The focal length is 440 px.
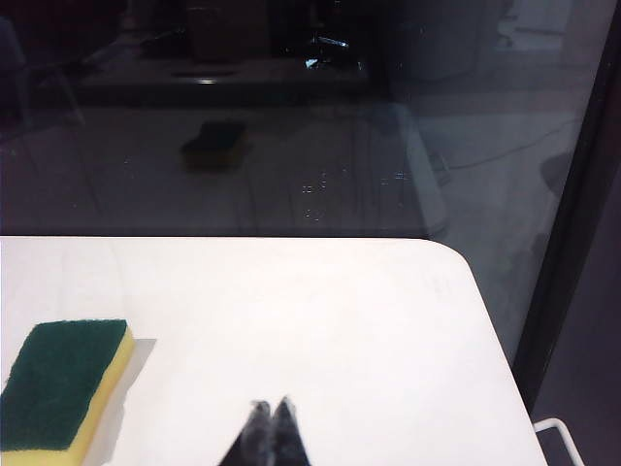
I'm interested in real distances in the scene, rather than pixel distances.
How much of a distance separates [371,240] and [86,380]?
0.937 feet

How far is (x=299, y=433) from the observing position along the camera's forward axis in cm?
28.2

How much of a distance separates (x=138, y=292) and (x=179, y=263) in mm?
50

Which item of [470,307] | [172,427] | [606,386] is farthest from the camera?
[606,386]

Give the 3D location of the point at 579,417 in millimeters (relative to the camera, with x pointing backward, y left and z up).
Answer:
(-548, -327, -231)

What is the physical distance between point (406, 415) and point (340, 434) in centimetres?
4.6

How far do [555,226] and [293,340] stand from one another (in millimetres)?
317

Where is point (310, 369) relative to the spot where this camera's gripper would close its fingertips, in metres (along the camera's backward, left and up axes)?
(-0.228, -0.005, -0.064)

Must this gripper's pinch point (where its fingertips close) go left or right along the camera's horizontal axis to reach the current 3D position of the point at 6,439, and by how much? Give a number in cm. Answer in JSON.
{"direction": "left", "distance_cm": 16.8}

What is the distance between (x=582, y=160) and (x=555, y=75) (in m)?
0.089

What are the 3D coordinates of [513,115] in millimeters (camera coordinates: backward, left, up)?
(-419, -187, 110)

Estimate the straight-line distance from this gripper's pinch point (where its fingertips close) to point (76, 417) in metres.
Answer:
0.228

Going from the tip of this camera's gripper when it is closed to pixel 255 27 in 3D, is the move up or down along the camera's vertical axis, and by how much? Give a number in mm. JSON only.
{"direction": "up", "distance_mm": 211}

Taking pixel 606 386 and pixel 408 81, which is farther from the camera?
pixel 606 386

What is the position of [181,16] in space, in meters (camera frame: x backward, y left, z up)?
(-0.375, 0.113, 0.182)

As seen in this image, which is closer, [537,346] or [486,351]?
[486,351]

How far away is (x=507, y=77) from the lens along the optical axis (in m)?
0.401

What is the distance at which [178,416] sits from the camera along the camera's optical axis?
0.294 metres

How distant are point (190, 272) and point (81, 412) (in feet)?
0.562

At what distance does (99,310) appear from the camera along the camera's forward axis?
1.253ft

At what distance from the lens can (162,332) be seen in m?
0.358

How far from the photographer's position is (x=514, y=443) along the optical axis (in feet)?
0.896

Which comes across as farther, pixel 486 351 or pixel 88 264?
pixel 88 264

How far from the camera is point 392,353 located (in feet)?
1.097

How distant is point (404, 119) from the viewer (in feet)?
1.380

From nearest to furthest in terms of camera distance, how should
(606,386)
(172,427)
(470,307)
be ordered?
(172,427) < (470,307) < (606,386)

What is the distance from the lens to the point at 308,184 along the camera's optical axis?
458mm
